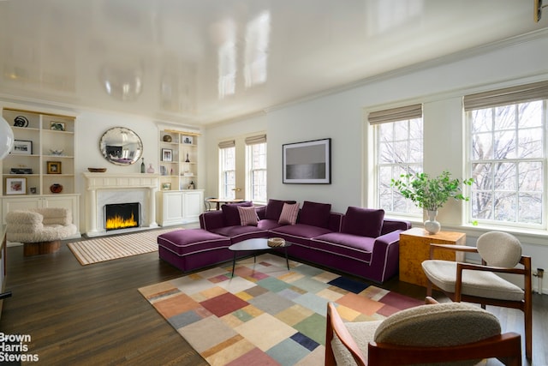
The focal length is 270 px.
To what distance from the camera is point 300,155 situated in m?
5.30

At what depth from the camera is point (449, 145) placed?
3529mm

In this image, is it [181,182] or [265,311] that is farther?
[181,182]

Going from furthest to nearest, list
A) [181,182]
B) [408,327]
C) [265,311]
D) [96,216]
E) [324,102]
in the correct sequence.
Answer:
[181,182] → [96,216] → [324,102] → [265,311] → [408,327]

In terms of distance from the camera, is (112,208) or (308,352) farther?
(112,208)

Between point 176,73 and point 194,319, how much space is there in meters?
3.30

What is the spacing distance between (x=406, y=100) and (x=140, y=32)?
3484mm

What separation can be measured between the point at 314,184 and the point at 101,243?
4123 millimetres

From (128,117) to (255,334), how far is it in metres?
6.19

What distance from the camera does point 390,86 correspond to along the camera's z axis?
4.05 metres

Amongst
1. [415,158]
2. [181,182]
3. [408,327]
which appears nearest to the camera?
[408,327]

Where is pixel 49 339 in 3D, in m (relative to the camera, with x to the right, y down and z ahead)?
(-1.76, 1.22, 2.12)

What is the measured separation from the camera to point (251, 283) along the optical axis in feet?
10.6

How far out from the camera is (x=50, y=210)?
4789 mm

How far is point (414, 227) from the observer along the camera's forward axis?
3.81m

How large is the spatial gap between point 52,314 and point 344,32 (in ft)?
13.0

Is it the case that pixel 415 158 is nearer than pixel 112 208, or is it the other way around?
pixel 415 158

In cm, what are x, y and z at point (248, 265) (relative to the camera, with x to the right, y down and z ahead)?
(-36, 118, 390)

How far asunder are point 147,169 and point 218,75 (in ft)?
12.8

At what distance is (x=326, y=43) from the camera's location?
310cm

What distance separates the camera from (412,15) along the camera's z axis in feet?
8.43

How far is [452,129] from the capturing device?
3504mm

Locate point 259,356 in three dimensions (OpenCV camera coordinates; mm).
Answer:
(-106, 1224, 1922)
